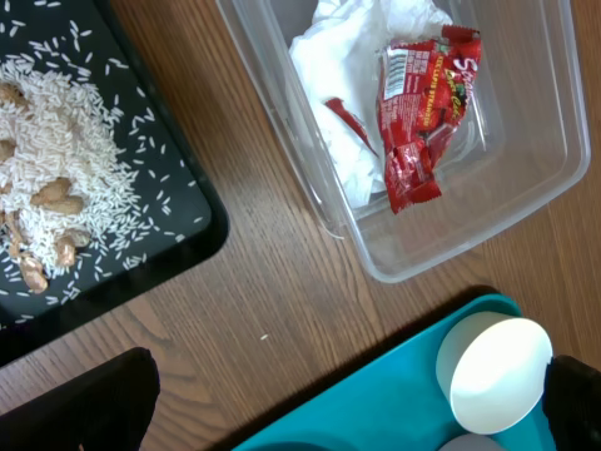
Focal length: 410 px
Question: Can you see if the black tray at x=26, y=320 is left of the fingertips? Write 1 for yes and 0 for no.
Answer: 1

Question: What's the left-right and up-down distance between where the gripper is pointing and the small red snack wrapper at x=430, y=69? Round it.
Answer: right: 5 cm / up: 5 cm

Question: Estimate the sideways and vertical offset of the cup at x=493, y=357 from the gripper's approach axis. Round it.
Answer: right: 13 cm / down: 20 cm

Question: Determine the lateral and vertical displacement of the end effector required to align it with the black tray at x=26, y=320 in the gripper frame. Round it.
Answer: left: 22 cm / down: 11 cm

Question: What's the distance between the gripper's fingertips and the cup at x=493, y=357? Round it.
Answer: 33 cm

